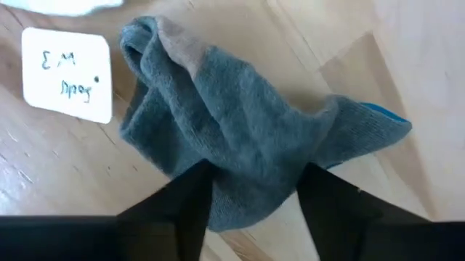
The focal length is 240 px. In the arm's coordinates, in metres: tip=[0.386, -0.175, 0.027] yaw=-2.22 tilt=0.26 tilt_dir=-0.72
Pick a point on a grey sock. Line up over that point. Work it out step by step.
Grey sock: at (240, 138)
Spot straight below the gripper: (255, 173)
Offset right in the image ≈ -0.008 m
Offset up in the image ≈ 0.018 m
Image right, in the arm's axes = (cos(yaw), sin(yaw)) = (cos(-2.22), sin(-2.22)) = (-0.605, -0.797)
Image up, in the arm's axes = (-sin(yaw), cos(yaw)) = (0.797, -0.605)
Move = offset right · image right + offset up · image up = -0.008 · (-0.605, -0.797) + 0.018 · (0.797, -0.605) = (0.019, -0.005) m
New position = tip + move = (0.386, -0.175) + (0.019, -0.005) = (0.405, -0.180) m
Length of the move = √(0.019² + (-0.005)²) = 0.01965 m
Lined up to begin with (within 0.02 m)? 0.01965 < 0.02, so yes
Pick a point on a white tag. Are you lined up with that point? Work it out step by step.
White tag: at (67, 74)
Spot straight below the gripper: (255, 173)
Offset right in the image ≈ -0.086 m
Offset up in the image ≈ 0.045 m
Image right, in the arm's axes = (cos(yaw), sin(yaw)) = (cos(-2.22), sin(-2.22)) = (-0.605, -0.797)
Image up, in the arm's axes = (-sin(yaw), cos(yaw)) = (0.797, -0.605)
Move = offset right · image right + offset up · image up = -0.086 · (-0.605, -0.797) + 0.045 · (0.797, -0.605) = (0.088, 0.041) m
New position = tip + move = (0.386, -0.175) + (0.088, 0.041) = (0.474, -0.134) m
Length of the move = √(0.088² + 0.041²) = 0.097 m
Lined up (within 0.02 m)? 0.097 ≥ 0.02, so no
